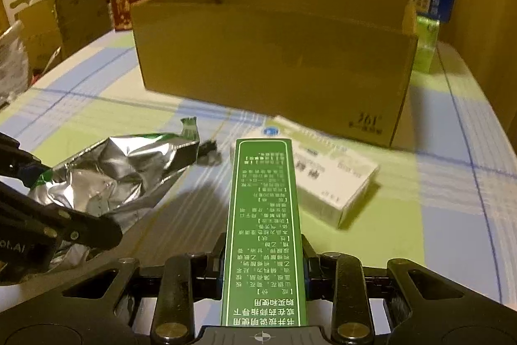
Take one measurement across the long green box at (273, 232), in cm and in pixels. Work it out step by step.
True span ≈ 2.6 cm
Edges: (227, 232), (300, 232)
Span in pixels = 300 - 227 = 73 px
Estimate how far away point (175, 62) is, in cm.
35.9
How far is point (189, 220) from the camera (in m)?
0.249
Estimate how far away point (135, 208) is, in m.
0.172
